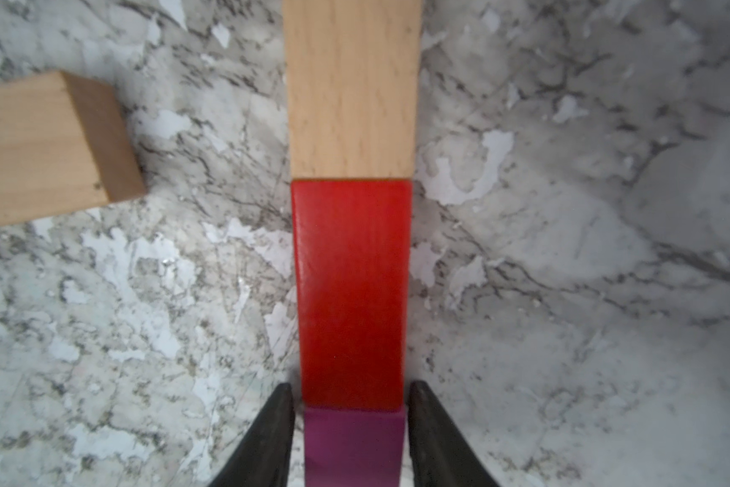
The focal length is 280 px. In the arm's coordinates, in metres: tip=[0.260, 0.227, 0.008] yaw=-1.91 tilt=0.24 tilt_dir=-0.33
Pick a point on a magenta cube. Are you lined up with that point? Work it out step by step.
Magenta cube: pixel (354, 441)
Where the gripper would land: (345, 401)
Offset right in the image ≈ 0.003 m
Offset up in the image ≈ -0.004 m
Image right, in the arm's axes = (cos(yaw), sin(yaw)) = (cos(-1.91), sin(-1.91)) = (-0.333, -0.943)
Image up, in the arm's axes = (-sin(yaw), cos(yaw)) = (0.943, -0.333)
Move = offset right · image right + offset up · image up = 0.003 · (-0.333, -0.943) + (-0.004) · (0.943, -0.333) = (-0.005, -0.001) m
New position = tip + move = (0.260, 0.227) + (-0.005, -0.001) = (0.255, 0.226) m
Length of the move = √((-0.005)² + (-0.001)²) = 0.005 m
Lined up (within 0.02 m)? 0.005 < 0.02, so yes
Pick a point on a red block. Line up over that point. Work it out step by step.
Red block: pixel (351, 217)
Where the gripper would land: (345, 401)
Offset right in the image ≈ 0.001 m
Offset up in the image ≈ 0.060 m
Image right, in the arm's axes = (cos(yaw), sin(yaw)) = (cos(-1.91), sin(-1.91)) = (-0.333, -0.943)
Image up, in the arm's axes = (-sin(yaw), cos(yaw)) = (0.943, -0.333)
Move = offset right · image right + offset up · image up = 0.001 · (-0.333, -0.943) + 0.060 · (0.943, -0.333) = (0.056, -0.021) m
New position = tip + move = (0.260, 0.227) + (0.056, -0.021) = (0.316, 0.206) m
Length of the move = √(0.056² + (-0.021)²) = 0.060 m
Already lined up (within 0.02 m)? 0.060 ≥ 0.02, so no
